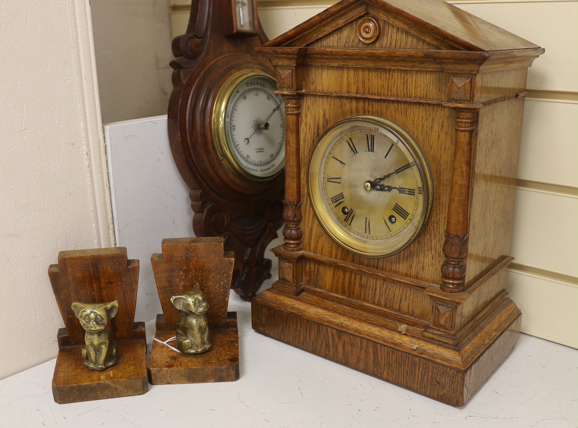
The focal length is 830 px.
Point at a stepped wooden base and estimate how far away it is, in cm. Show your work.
Location: (390, 342)
Opposite edges: (253, 317), (501, 361)
Size in pixels = sqrt((501 - 253)^2 + (361 - 317)^2) = 252 px
Physical size ≈ 28.6 cm
Depth = focal length * physical size / size in pixels = 830 * 28.6 / 252 = 94.2 cm
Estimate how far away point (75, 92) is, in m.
0.965
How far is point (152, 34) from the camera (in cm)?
126.3
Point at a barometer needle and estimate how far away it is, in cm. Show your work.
Location: (262, 124)
Opposite edges: (245, 143), (280, 104)
Size in pixels = sqrt((280 - 245)^2 + (143 - 104)^2) = 52 px
Physical size ≈ 6.9 cm
Depth = focal length * physical size / size in pixels = 830 * 6.9 / 52 = 110.1 cm
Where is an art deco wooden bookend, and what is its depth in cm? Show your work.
Location: (124, 331)
Opposite edges: (94, 249), (101, 397)
Size in pixels = sqrt((101 - 94)^2 + (397 - 249)^2) = 148 px
Physical size ≈ 16.8 cm
Depth = focal length * physical size / size in pixels = 830 * 16.8 / 148 = 94.2 cm
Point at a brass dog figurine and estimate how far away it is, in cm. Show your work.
Location: (97, 334)
Opposite edges: (94, 303), (101, 369)
Size in pixels = sqrt((101 - 94)^2 + (369 - 303)^2) = 66 px
Physical size ≈ 7.3 cm
Depth = focal length * physical size / size in pixels = 830 * 7.3 / 66 = 91.8 cm
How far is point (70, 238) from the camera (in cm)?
98.3
